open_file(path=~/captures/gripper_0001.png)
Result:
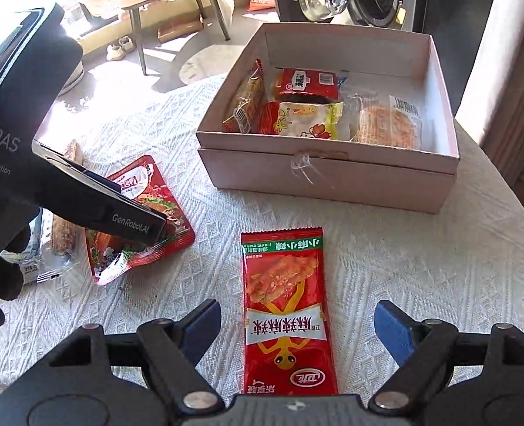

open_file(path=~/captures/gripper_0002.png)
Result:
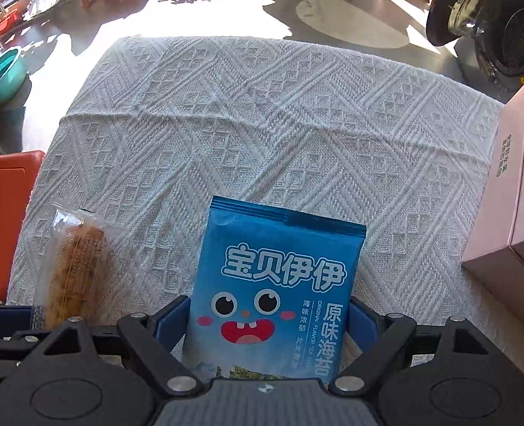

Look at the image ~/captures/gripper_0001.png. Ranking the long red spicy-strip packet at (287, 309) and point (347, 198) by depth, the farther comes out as point (347, 198).
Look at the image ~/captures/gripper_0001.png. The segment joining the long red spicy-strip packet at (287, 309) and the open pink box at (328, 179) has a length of 9.9 cm.
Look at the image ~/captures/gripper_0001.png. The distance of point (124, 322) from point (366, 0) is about 134.5 cm.
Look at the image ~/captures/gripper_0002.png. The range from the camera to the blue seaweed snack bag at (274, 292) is 11.1 cm.
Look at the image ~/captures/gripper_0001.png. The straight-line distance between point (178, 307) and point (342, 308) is 12.0 cm.
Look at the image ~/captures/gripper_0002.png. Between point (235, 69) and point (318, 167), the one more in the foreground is point (318, 167).
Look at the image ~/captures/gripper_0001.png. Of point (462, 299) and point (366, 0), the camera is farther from point (366, 0).
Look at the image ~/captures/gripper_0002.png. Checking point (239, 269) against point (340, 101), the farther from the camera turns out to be point (340, 101).
